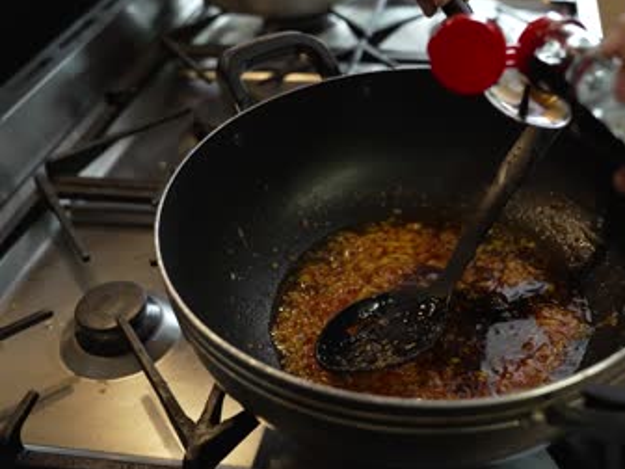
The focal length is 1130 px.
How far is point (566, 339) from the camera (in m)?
0.665
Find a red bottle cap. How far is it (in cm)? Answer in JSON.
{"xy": [467, 54], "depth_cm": 55.8}
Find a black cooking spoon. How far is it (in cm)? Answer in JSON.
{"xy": [430, 302], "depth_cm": 67.2}
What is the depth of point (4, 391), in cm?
64.5
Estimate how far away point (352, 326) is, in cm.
65.9
